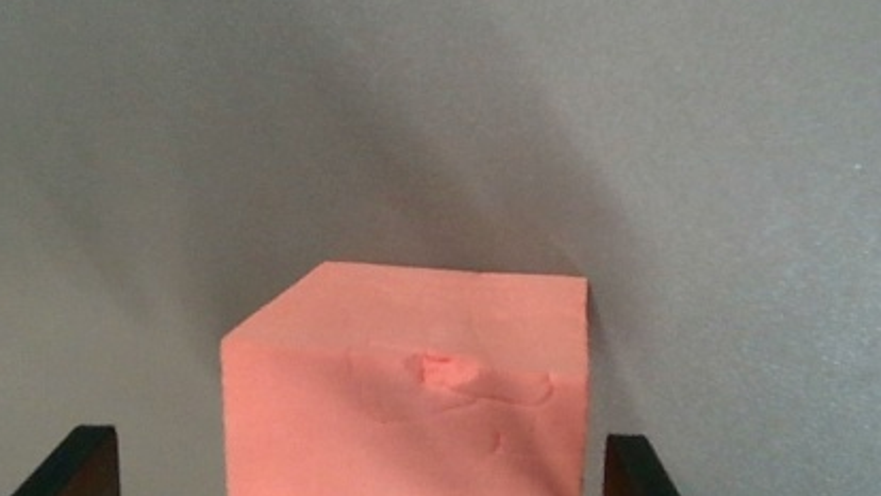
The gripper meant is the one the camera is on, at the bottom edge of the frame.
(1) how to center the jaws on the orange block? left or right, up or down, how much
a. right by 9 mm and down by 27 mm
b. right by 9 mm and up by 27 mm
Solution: b
